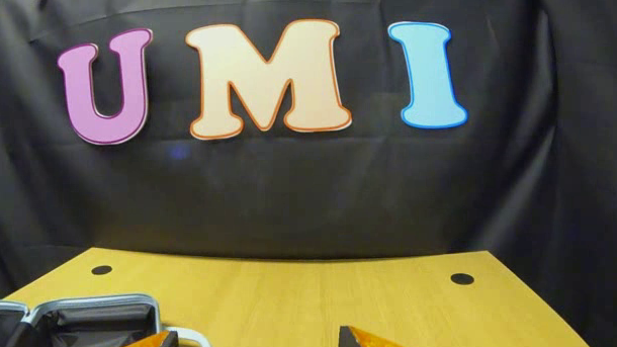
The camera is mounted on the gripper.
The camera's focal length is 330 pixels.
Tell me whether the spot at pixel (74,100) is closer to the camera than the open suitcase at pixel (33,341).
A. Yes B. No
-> B
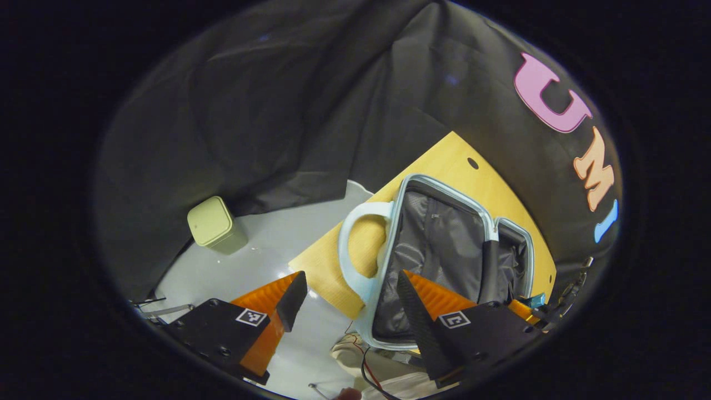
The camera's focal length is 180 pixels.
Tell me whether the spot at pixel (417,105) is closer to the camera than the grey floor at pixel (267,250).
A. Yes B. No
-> A
